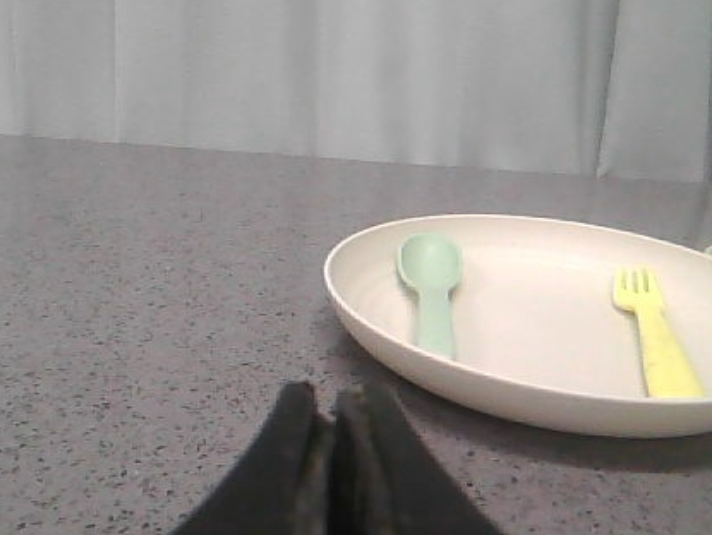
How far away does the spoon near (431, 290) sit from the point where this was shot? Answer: 43.0 cm.
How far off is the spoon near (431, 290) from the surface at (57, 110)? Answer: 47.9 cm.
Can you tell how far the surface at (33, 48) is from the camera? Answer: 74.4 cm.
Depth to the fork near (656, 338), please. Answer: 39.5 cm.
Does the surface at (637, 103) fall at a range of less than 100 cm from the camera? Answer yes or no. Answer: Yes.
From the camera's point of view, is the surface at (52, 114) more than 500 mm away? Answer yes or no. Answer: Yes.
